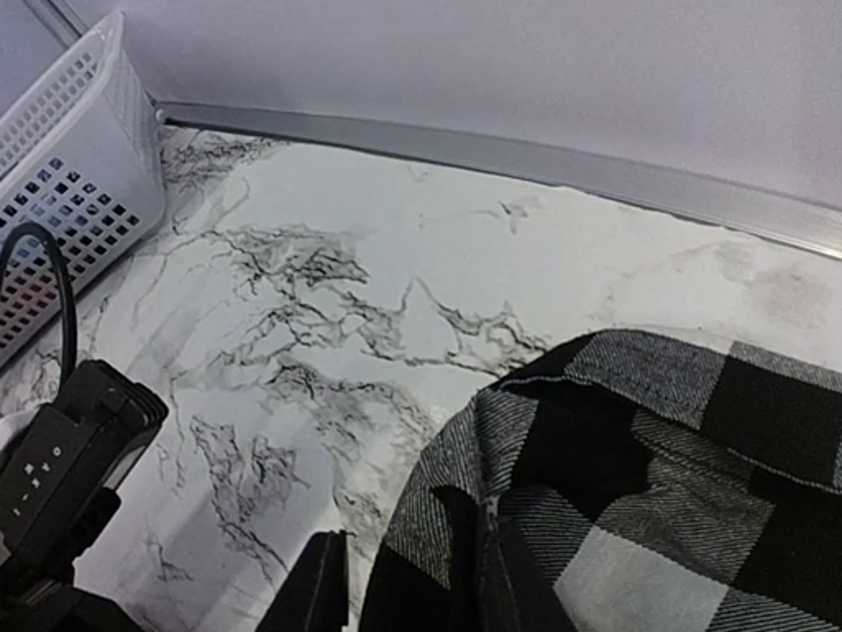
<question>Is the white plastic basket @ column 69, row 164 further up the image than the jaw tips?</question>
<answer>Yes</answer>
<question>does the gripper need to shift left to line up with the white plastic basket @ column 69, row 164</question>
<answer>Yes</answer>
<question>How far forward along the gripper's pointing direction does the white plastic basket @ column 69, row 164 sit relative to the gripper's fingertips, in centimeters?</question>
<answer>21.8 cm</answer>
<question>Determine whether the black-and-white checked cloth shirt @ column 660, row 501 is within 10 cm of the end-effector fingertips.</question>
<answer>Yes</answer>
